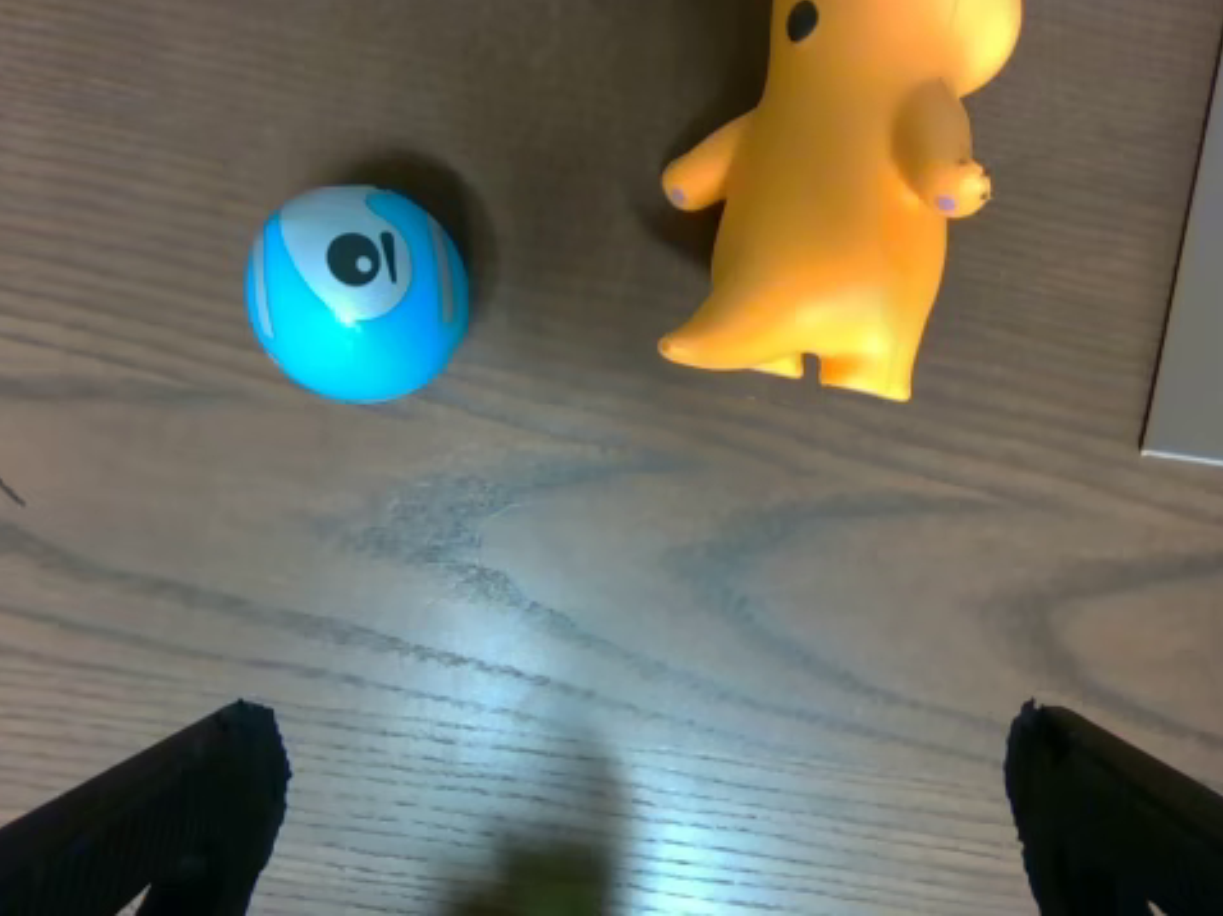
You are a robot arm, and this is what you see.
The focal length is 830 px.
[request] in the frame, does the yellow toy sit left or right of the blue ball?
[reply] right
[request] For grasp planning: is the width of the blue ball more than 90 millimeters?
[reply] no
